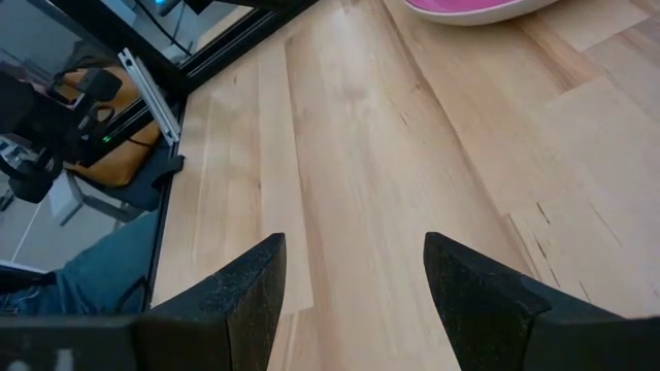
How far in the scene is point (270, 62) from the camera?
1.475ft

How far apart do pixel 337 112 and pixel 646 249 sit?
0.796ft

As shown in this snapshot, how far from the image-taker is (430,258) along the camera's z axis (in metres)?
0.10

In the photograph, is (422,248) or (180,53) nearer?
(422,248)

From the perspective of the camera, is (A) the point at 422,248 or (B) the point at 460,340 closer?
(B) the point at 460,340

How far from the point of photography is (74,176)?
1.15 m

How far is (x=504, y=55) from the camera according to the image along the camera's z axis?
25.3 cm

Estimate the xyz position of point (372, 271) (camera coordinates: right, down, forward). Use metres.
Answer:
(0.030, 0.056, 0.225)

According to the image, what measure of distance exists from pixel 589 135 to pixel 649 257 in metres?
0.07

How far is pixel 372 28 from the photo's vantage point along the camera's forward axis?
1.191 feet

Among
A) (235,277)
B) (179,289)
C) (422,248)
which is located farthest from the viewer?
(179,289)

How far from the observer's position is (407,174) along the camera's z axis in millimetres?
248

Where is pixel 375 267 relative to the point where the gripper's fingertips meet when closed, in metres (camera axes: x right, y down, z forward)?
(0.022, 0.035, 0.116)

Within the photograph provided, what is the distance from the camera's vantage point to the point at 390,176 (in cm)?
25.6

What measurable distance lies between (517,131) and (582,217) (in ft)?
0.23

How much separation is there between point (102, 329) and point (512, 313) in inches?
2.62

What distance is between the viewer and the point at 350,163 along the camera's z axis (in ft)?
0.93

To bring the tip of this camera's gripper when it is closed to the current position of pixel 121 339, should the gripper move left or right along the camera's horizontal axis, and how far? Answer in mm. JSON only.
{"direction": "left", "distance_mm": 32}

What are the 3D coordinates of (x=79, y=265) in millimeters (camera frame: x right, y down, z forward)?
(-459, 144, 614)

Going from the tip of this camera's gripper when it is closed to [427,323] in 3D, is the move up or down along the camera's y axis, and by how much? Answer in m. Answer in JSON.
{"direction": "down", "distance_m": 0.059}

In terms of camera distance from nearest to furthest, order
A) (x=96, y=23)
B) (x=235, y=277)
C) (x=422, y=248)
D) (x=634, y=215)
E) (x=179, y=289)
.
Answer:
(x=235, y=277) < (x=634, y=215) < (x=422, y=248) < (x=179, y=289) < (x=96, y=23)

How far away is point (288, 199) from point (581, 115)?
222 millimetres

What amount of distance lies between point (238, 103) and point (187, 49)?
0.865 ft

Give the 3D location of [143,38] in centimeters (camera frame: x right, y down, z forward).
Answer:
(-26.7, -21.7, 48.2)

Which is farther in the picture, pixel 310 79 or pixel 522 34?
pixel 310 79

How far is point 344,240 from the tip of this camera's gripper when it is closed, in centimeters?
14.1

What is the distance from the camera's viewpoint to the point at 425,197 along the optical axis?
23.1cm
